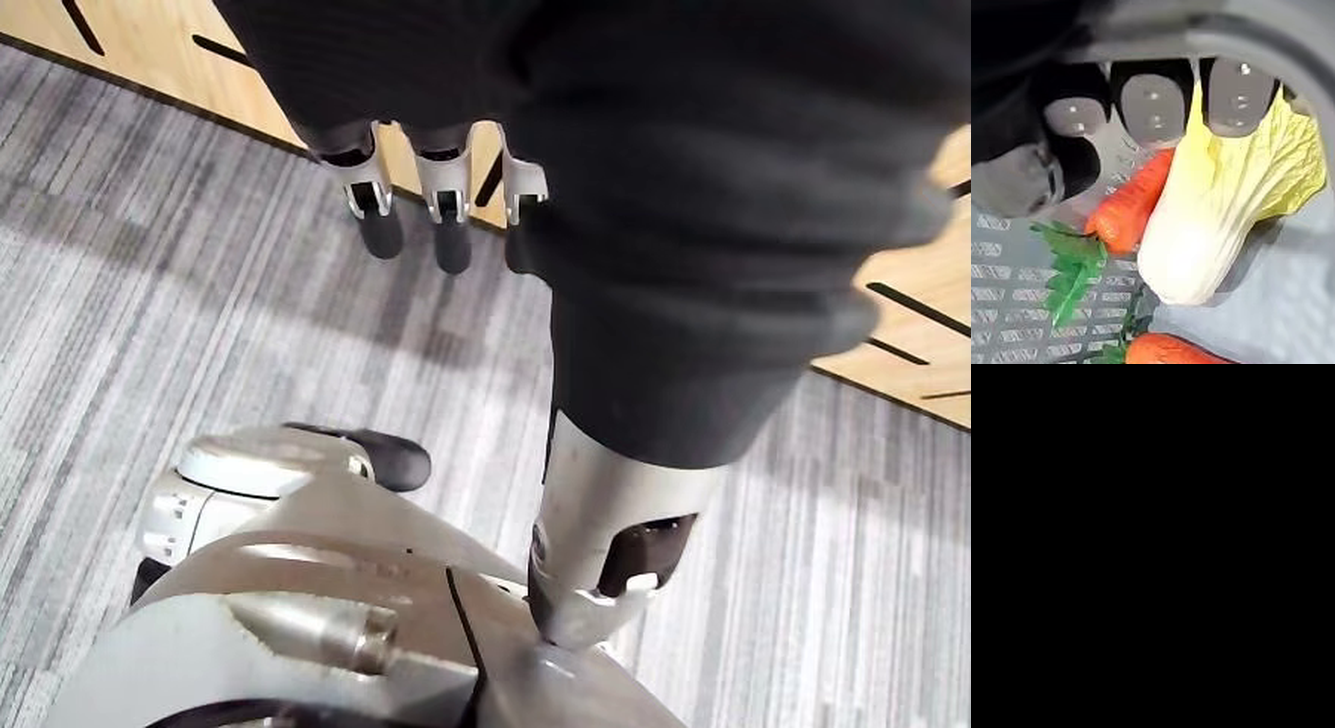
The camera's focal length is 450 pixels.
Between the surface at 981,360 and the surface at 1272,259, which is nearer the lens? Answer in a sentence. The surface at 981,360 sits closer.
Checking: how far is the surface at 1000,302 from my camera right now? Answer in a sentence. The depth is 317 mm.
Find the distance between the surface at 1255,54 and the camera. Tell me briefly. Close to 62 mm.
Which one is more in the foreground, the surface at 1078,35 or the surface at 1085,122? Tell me briefly. Looks like the surface at 1078,35.
depth from camera for the surface at 1166,24
Answer in a sentence. The surface at 1166,24 sits about 63 mm away.
Between the surface at 1085,122 and the surface at 1078,35, what's the distance? Tell me briefly. ~30 mm
